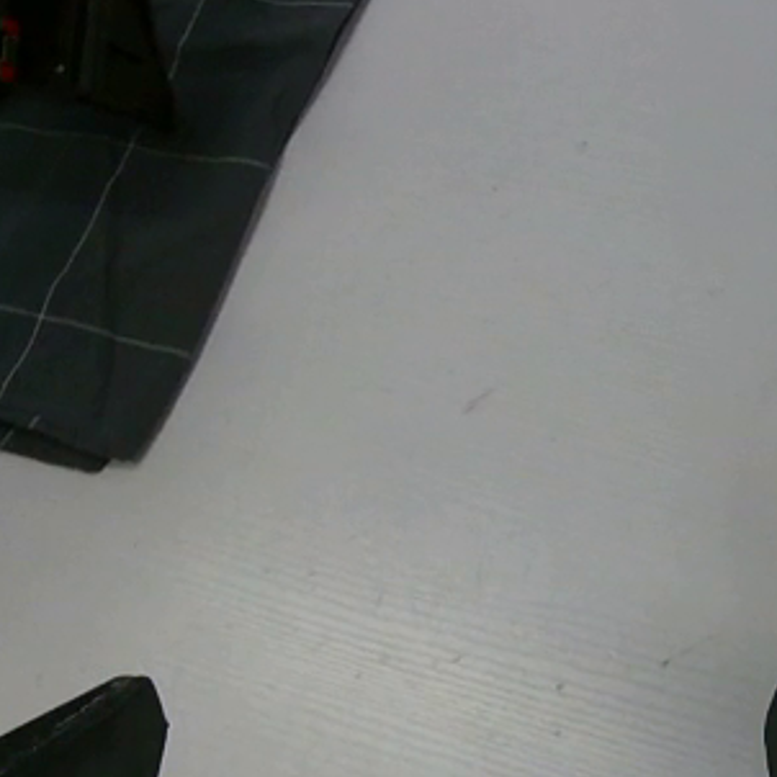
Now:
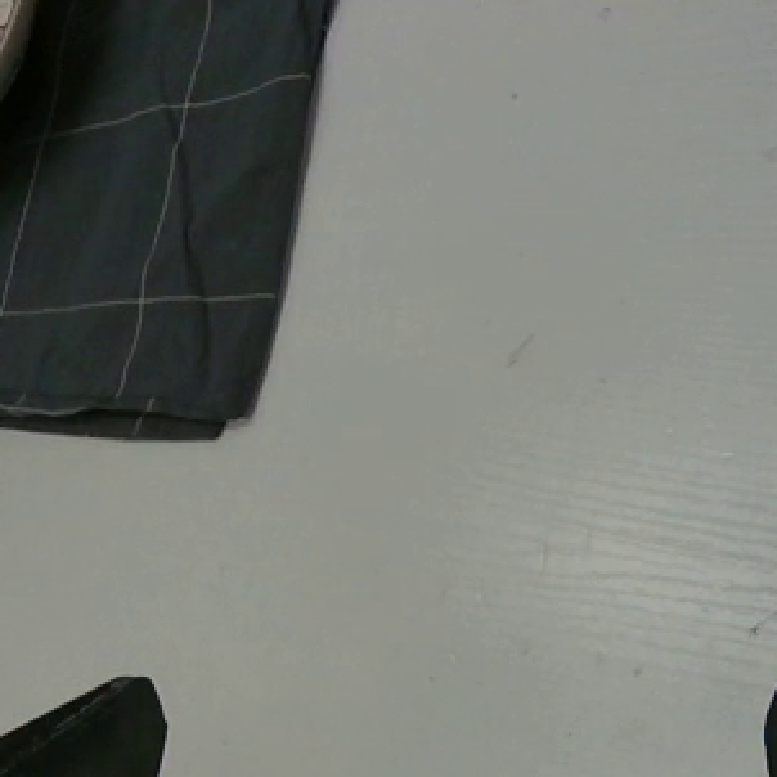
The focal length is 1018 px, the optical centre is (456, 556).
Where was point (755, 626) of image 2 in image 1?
[665, 659]
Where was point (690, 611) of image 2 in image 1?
[612, 640]
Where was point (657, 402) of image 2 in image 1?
[599, 465]
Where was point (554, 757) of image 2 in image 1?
[475, 754]
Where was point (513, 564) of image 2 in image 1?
[453, 581]
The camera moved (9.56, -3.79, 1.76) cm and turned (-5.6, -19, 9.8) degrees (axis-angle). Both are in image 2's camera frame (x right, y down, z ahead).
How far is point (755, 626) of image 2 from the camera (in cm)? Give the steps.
Same point in image 1: (665, 659)
Lens distortion: small
Corrected for the turn = (665, 659) rotated by (5.6, 19, -9.8) degrees = (1063, 492)
Disparity in x = 1063 − 755 = 308 px
Pixels from centre = 1063 − 456 = 607 px
Depth = (focal length × move right − pixels from centre × move ahead) ÷ disparity = (1018 × 9.56 − 607 × 1.76) ÷ 308 = (9732.08 − 1068.32) ÷ 308 = 8663.76 ÷ 308 = 28.1 cm
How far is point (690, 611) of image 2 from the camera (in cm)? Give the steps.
Same point in image 1: (612, 640)
Lens distortion: small
Corrected for the turn = (612, 640) rotated by (5.6, 19, -9.8) degrees = (994, 482)
Disparity in x = 994 − 690 = 304 px
Pixels from centre = 994 − 456 = 538 px
Depth = (focal length × move right − pixels from centre × move ahead) ÷ disparity = (1018 × 9.56 − 538 × 1.76) ÷ 304 = (9732.08 − 946.88) ÷ 304 = 8785.2 ÷ 304 = 28.9 cm
